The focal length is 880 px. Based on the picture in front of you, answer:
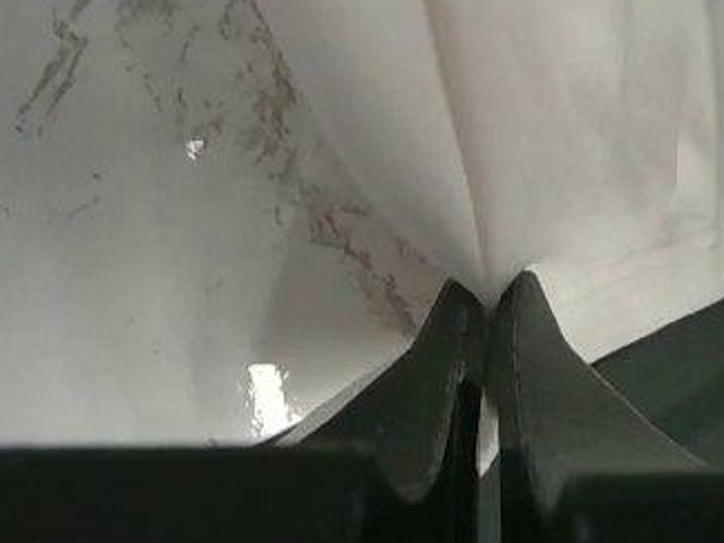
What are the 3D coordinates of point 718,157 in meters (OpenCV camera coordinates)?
(0.099, -0.031, 0.232)

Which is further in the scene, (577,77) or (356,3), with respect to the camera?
(577,77)

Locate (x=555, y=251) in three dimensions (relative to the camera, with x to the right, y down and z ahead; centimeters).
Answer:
(4.7, -0.5, 20.8)

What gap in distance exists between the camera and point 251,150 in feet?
0.57

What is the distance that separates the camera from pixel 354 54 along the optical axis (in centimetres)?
16.8

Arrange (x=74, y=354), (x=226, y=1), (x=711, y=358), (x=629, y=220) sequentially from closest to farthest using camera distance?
1. (x=226, y=1)
2. (x=74, y=354)
3. (x=629, y=220)
4. (x=711, y=358)

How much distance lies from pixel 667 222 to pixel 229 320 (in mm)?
118

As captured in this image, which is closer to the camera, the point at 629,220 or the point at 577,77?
the point at 577,77

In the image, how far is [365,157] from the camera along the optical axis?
184 mm

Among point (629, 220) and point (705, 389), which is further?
point (705, 389)

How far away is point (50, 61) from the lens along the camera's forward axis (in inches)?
5.85

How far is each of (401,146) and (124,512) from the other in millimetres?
150

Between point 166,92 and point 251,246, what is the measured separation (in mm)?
38

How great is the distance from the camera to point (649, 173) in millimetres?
216

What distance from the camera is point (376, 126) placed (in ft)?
0.58

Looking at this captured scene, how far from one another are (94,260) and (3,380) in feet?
0.09

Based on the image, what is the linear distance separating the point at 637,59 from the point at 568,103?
1.00 inches

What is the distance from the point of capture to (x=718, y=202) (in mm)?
239

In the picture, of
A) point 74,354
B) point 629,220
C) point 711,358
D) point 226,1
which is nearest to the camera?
point 226,1

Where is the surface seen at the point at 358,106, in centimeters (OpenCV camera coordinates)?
(0.0, -3.3, 17.5)

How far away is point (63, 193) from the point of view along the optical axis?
161 mm

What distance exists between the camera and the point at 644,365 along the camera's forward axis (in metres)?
0.28
